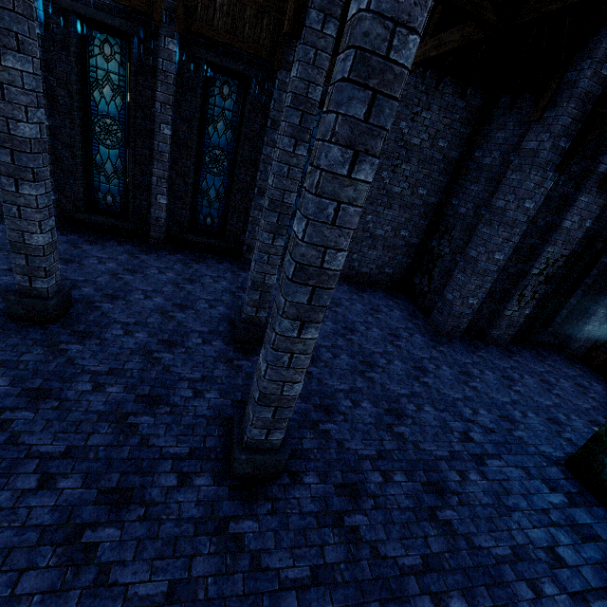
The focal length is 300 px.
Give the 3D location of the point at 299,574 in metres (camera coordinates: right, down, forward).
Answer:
(-0.05, 3.02, 3.38)

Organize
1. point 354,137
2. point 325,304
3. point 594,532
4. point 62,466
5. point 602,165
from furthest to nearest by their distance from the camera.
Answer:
1. point 602,165
2. point 594,532
3. point 62,466
4. point 325,304
5. point 354,137

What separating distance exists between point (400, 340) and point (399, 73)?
7584 mm

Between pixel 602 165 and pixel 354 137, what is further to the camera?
pixel 602 165

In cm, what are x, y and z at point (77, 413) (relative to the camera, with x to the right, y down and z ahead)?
(-321, 157, 431)

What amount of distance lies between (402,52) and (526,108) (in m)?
9.06

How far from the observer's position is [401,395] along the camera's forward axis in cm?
666

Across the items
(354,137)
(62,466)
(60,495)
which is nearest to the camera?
(354,137)

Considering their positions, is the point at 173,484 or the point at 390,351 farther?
the point at 390,351

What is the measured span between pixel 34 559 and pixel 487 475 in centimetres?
638

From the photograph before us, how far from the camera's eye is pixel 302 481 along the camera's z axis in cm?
434

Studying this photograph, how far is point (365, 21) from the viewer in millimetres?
2061

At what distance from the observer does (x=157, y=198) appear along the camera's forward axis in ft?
30.7

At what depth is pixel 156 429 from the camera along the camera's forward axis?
4434 millimetres

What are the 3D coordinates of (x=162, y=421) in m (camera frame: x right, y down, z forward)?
(-2.12, 1.78, 4.57)

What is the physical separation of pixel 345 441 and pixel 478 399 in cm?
412

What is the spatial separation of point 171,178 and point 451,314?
9.72 meters

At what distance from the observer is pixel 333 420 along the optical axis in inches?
217

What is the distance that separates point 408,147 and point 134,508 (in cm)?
1130

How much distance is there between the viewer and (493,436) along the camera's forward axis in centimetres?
631

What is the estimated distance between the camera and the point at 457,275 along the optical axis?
9.54m

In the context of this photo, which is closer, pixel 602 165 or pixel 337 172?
pixel 337 172

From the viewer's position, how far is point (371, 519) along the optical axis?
413 centimetres
